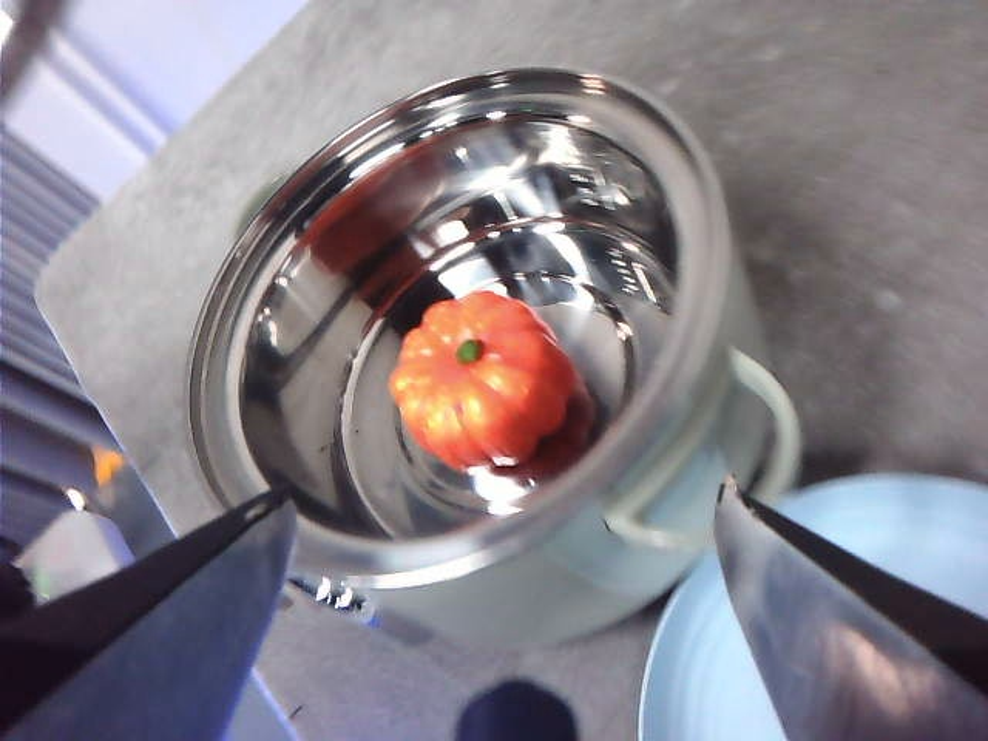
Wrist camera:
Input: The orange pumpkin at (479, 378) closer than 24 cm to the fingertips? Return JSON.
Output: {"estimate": true}
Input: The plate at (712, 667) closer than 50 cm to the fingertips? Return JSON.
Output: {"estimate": true}
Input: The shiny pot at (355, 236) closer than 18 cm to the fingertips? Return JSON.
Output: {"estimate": false}
